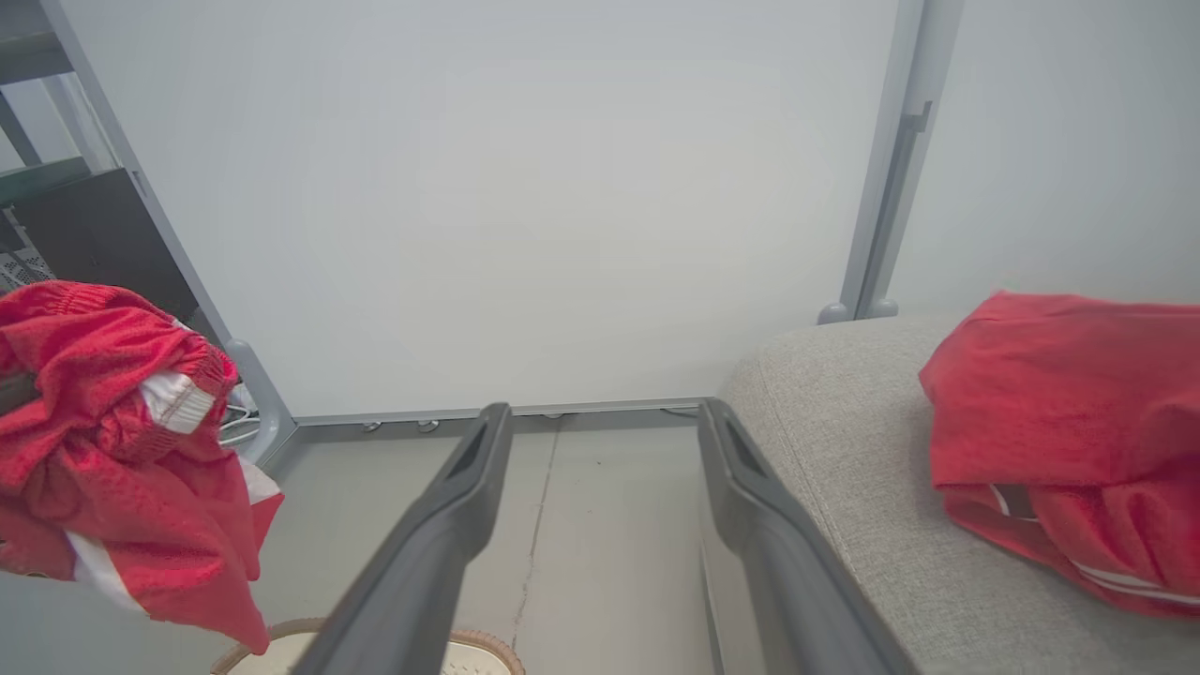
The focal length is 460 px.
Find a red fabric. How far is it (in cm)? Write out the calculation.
Pixel: (1060, 378)
Endpoints: (1059, 295), (1059, 572)
Size in pixels = 572 − 295 = 277 px
Real size ≈ 11.9 cm
Depth = focal length × real size / size in pixels = 460 × 11.9 / 277 = 19.8 cm
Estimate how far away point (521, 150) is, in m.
0.583
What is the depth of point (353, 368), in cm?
77.2
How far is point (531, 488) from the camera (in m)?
0.756
